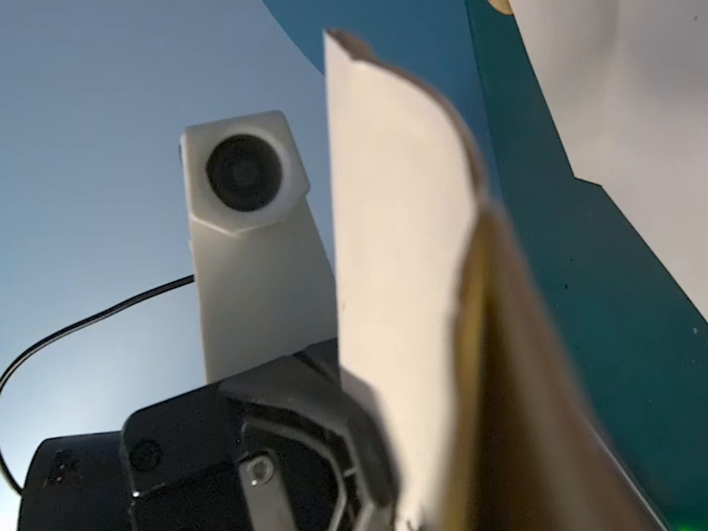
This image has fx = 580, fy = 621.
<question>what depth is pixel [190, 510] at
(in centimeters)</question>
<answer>16.3 centimeters.</answer>
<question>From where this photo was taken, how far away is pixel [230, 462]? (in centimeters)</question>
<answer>16.4 centimeters.</answer>
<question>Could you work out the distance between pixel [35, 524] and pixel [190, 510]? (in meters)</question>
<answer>0.078 meters.</answer>
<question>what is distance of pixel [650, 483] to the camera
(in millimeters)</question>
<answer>377 millimeters.</answer>
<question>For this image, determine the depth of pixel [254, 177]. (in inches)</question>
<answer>7.1 inches.</answer>
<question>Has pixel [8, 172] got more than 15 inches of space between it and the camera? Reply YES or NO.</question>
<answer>YES.</answer>
